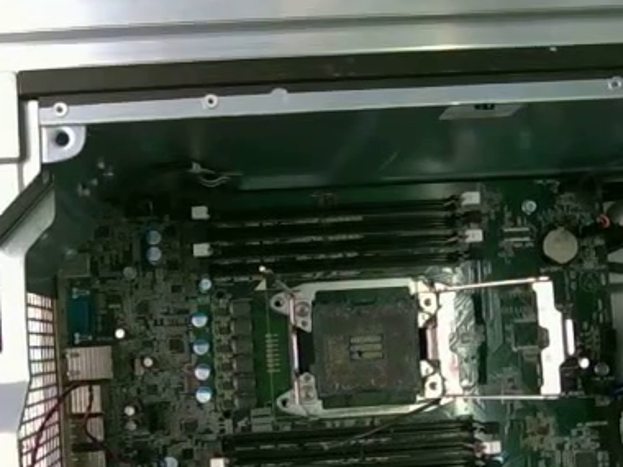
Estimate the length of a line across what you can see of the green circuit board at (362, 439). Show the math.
True size ≈ 28.1 cm
Edge pixels: (106, 452), (605, 428)
Size in the image = √((605 − 106)² + (452 − 428)²) = 500 px
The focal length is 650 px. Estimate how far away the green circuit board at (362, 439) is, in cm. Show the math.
Depth = focal length × true size ÷ size in the image = 650 × 28.1 ÷ 500 = 36.5 cm
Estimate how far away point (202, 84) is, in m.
0.214
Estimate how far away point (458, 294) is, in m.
0.365
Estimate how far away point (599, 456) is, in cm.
36.6
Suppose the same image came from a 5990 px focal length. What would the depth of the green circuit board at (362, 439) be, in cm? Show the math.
Depth = focal length × true size ÷ size in the image = 5990 × 28.1 ÷ 500 = 336.6 cm
